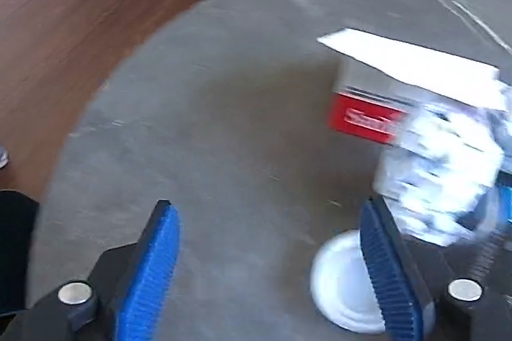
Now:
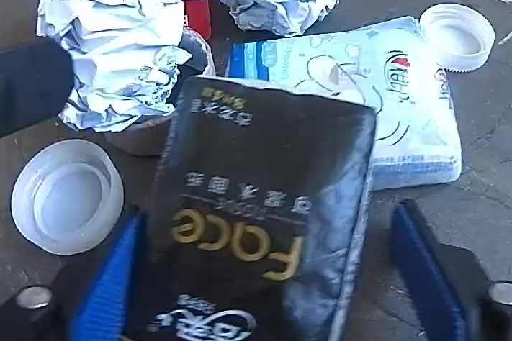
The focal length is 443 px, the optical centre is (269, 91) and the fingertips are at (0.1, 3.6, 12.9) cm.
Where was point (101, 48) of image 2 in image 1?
[450, 179]
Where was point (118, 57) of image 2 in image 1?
[457, 187]
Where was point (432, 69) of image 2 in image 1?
out of view
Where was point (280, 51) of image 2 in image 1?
out of view
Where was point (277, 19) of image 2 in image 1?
out of view
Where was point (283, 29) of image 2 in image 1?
out of view
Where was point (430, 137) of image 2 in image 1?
out of view
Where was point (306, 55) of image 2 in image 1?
out of view
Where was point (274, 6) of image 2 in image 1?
out of view
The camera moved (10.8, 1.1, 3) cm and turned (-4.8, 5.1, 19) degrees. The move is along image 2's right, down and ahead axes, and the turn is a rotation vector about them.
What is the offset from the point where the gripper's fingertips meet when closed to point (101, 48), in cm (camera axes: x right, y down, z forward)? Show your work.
In image 1: (450, 179)
Lens distortion: large, but it has little effect on this depth
Without the rotation = (450, 179) rotated by (4.8, -5.1, -19) degrees = (417, 85)
Shift in x = 417 - 101 = 316 px
Pixels from centre = 417 - 269 = 148 px
Depth = (focal length * move right - pixels from centre * move ahead) / shift = (443 * 10.8 - 148 * 3) / 316 = (4784.4 - 444) / 316 = 4340.4 / 316 = 13.7 cm
Right of the camera ≈ -5.5 cm
Down from the camera ≈ -1.4 cm
Offset = (right, down, depth) - fingertips = (-5.5, -1.4, 13.7) - (0.1, 3.6, 12.9) = (-5.6, -5.0, 0.8) cm
Would closing now pinch that exact spot? no
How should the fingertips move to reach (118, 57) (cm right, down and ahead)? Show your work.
In image 1: (457, 187)
Lens distortion: too large to triangulate
Depth by eye ≈ 12.9 cm
Right of the camera ≈ -4.6 cm
Down from the camera ≈ -1.1 cm
Offset = (right, down, depth) - fingertips = (-4.6, -1.1, 12.9) - (0.1, 3.6, 12.9) = (-4.7, -4.7, 0.0) cm
Would closing now pinch that exact spot? no
